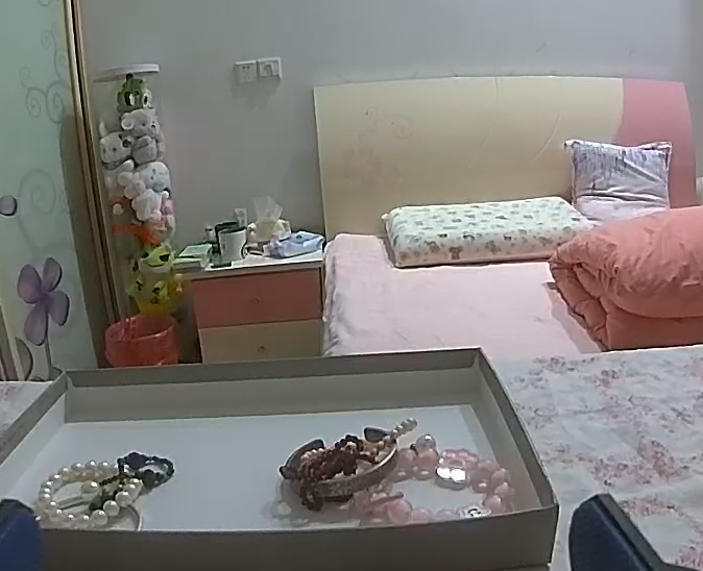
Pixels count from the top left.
Say the depth of point 82,289.
(A) 4.7 feet (B) 7.2 feet
-> (B)
How far from point 72,231 is point 385,223?
(A) 8.9 feet (B) 2.3 feet (C) 3.7 feet (D) 5.7 feet
-> (C)
Is point 153,356 or is point 622,505 the farther one from the camera?
(A) point 622,505 (B) point 153,356
-> (B)
camera distance: point 473,247 less than point 311,178?
(A) Yes (B) No
-> (A)
What's the distance to point 385,223 from the camera position?
(A) 12.9 feet (B) 7.2 feet
-> (B)
